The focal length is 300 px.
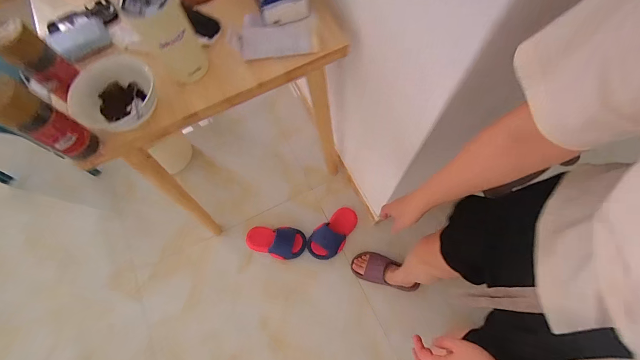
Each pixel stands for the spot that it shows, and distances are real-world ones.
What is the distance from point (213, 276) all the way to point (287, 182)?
49.1 centimetres

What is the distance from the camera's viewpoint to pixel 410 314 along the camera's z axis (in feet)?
3.851

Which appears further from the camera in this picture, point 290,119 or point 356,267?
point 290,119

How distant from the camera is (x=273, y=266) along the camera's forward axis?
128.3 cm

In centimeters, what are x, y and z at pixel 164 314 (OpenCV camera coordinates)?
(-57.8, 50.1, 111.8)

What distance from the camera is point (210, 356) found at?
110.7 centimetres

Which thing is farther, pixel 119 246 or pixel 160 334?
pixel 119 246

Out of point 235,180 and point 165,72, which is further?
point 235,180

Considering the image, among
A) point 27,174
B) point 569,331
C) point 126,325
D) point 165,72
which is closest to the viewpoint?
point 569,331

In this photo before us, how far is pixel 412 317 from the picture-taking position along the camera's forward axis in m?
1.167

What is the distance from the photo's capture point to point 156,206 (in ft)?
4.386

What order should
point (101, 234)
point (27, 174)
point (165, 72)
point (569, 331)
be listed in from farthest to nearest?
point (27, 174) > point (101, 234) > point (165, 72) > point (569, 331)

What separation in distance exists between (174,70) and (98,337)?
41.79 inches

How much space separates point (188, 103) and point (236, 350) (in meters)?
0.946

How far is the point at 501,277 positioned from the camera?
1.987 ft

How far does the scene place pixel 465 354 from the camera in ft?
1.440

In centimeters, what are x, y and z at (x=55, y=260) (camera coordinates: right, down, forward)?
(-102.5, 31.2, 116.2)

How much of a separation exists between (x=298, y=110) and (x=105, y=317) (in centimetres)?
107.2

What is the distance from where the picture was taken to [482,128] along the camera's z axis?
0.717m

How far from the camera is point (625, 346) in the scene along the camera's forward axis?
319mm

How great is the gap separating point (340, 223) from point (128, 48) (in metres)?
0.855

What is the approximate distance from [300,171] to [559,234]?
0.998 meters

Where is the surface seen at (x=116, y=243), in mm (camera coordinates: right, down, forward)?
(-833, 261, 1230)
